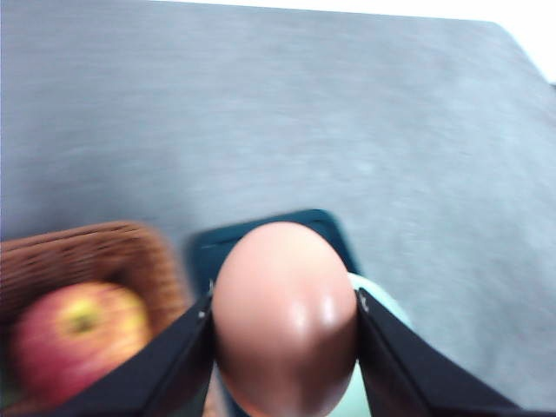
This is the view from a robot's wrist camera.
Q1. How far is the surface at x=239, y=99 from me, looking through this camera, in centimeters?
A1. It's about 47.4 centimeters away.

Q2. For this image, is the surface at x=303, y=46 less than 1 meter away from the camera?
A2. Yes.

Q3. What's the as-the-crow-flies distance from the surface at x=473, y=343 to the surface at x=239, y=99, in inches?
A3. I'd say 15.0 inches.

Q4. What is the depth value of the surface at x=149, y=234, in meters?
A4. Its depth is about 0.284 meters.

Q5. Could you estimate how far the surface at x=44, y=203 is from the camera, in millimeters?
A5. Looks like 332 millimeters.

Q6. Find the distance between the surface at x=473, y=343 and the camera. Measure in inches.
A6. Maybe 16.9 inches.

